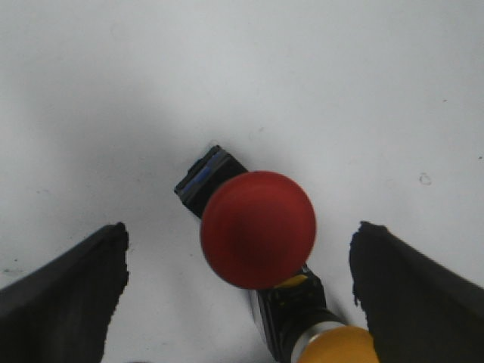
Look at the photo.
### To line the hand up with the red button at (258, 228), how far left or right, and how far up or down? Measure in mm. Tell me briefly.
Shift 6 mm to the right and 11 mm up.

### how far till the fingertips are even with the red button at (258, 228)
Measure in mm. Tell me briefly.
8 mm along the approach axis.

